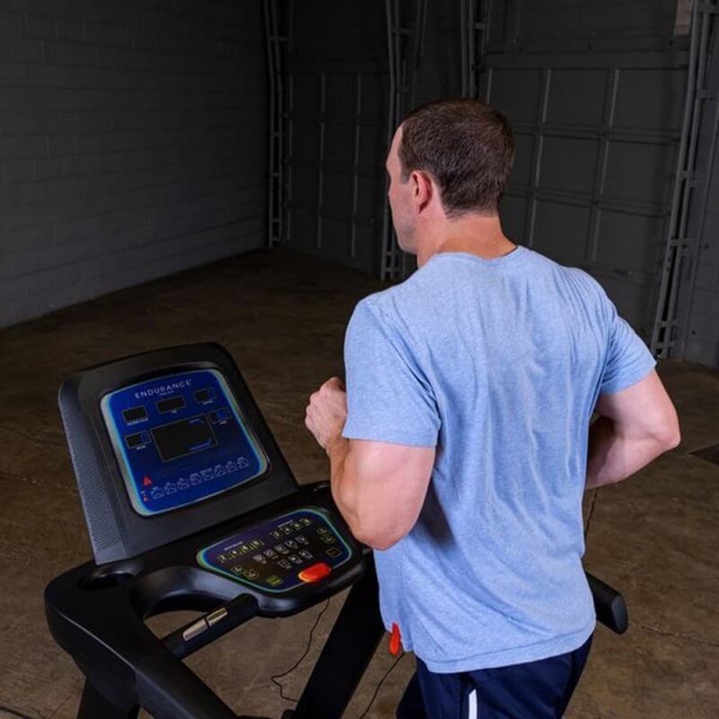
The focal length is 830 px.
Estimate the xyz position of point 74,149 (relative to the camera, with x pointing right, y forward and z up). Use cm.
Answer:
(-230, 674, 169)

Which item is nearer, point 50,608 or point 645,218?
point 50,608

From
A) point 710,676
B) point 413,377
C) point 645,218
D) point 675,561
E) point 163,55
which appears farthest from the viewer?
point 163,55

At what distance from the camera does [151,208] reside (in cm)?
779

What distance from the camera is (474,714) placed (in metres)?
1.32

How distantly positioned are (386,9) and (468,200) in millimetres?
7073

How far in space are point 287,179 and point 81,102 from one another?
2961 millimetres

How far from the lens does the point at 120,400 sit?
1.41m

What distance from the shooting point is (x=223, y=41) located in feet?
27.8

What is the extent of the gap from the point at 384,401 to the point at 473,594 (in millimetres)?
365

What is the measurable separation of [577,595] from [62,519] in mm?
2799

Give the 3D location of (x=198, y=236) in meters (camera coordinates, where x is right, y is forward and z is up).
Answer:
(-1.65, 8.56, 1.26)

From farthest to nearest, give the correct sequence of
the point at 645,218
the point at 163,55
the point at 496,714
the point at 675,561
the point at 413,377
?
the point at 163,55 → the point at 645,218 → the point at 675,561 → the point at 496,714 → the point at 413,377

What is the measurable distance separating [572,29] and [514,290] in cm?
589

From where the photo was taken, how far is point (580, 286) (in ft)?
4.23

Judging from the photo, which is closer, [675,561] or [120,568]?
[120,568]

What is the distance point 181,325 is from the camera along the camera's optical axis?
655 cm

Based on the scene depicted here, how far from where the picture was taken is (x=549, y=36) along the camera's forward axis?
6547 mm

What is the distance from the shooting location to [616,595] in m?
1.55

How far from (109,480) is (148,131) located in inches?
268

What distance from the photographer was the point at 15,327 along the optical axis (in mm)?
6316

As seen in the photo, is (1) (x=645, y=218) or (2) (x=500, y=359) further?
(1) (x=645, y=218)

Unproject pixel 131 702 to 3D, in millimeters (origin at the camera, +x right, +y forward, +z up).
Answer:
(-334, 1225, -503)
